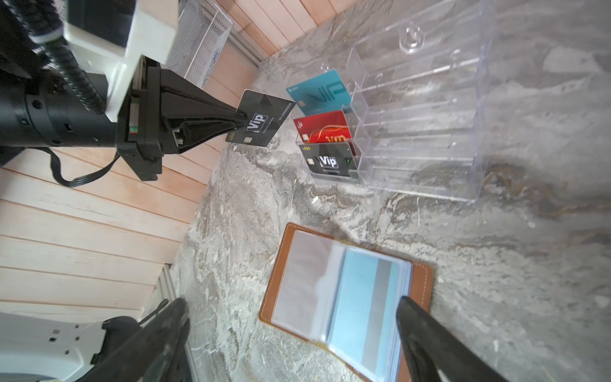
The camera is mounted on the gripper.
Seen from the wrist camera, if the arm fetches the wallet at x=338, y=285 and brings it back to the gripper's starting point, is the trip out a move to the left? No.
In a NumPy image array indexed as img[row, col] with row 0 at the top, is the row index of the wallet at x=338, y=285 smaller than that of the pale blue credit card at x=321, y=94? No.
